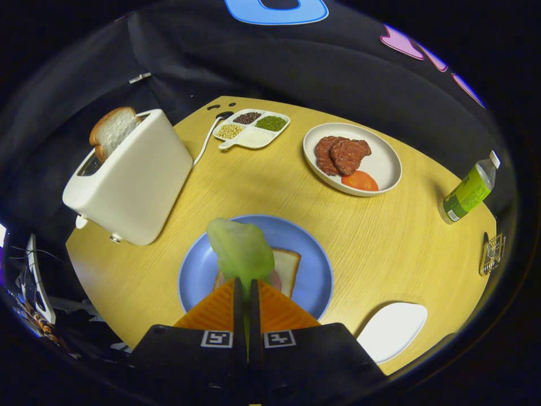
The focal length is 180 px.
The blue plate seen at column 314, row 271 appears at a camera distance of 22.2 cm.
In camera coordinates, the white toaster seen at column 137, row 181 has a depth of 20.7 cm.
Along the camera's viewing axis, the spot at column 171, row 159 is 27.6 cm out.
The white plate seen at column 383, row 163 has a depth from the camera of 32.9 cm.
Of the spot at column 234, row 271 and the spot at column 163, row 172, the more remote from the camera is the spot at column 163, row 172.
